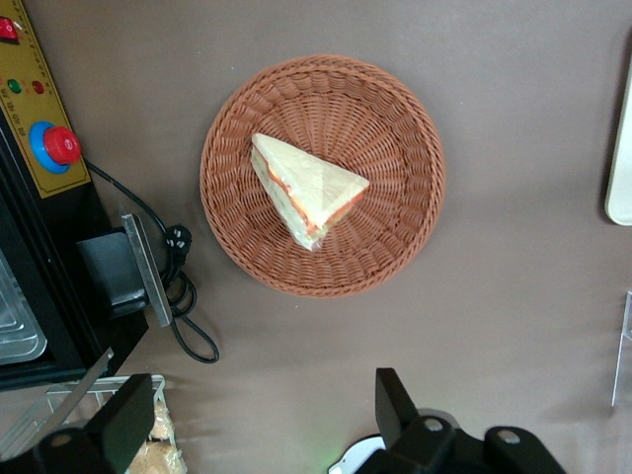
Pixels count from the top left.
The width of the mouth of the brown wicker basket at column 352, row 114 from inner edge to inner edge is 11 inches.
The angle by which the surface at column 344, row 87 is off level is 63°.
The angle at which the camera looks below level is 71°.
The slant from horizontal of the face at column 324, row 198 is 68°.
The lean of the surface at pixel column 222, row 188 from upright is 28°.
